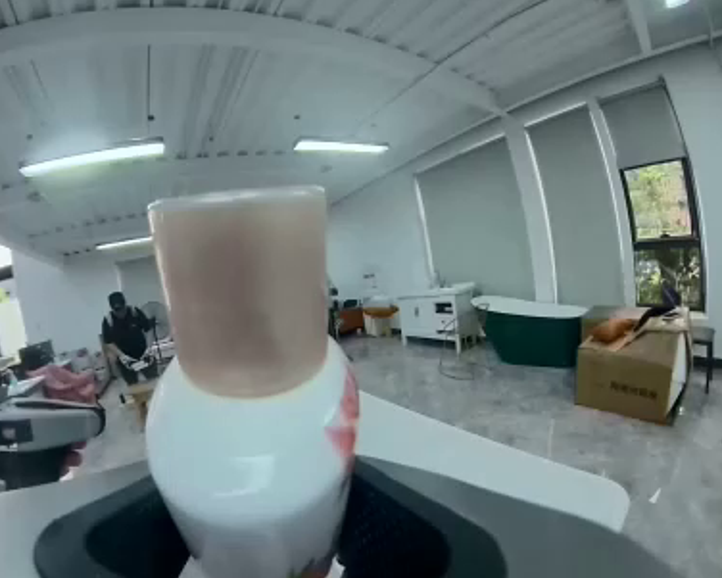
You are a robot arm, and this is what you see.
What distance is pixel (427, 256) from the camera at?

4.52 metres.

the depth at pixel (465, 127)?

3.39 metres.

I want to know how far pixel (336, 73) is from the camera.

2.09 metres.

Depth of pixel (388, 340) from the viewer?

4.82 metres.

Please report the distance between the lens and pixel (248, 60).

1.62 metres.

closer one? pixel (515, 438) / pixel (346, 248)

Pixel (515, 438).

